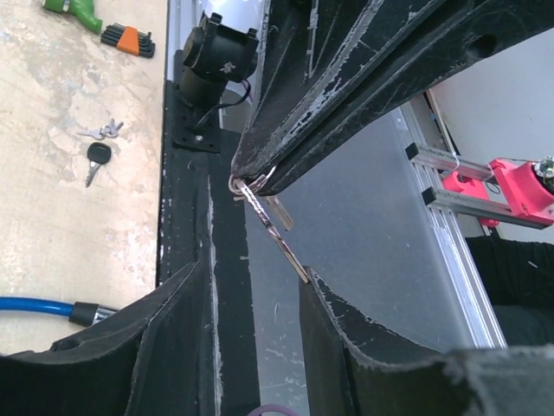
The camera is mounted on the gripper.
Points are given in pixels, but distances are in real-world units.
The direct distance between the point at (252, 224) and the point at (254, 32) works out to 0.244 m.
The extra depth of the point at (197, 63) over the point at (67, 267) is 0.099 m.
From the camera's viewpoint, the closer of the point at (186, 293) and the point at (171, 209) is the point at (186, 293).
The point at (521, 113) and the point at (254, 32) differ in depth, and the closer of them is the point at (254, 32).
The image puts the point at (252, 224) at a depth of 0.506 m.
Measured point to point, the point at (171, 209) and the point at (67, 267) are 0.135 m apart.
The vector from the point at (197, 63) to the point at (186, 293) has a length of 0.425 m.
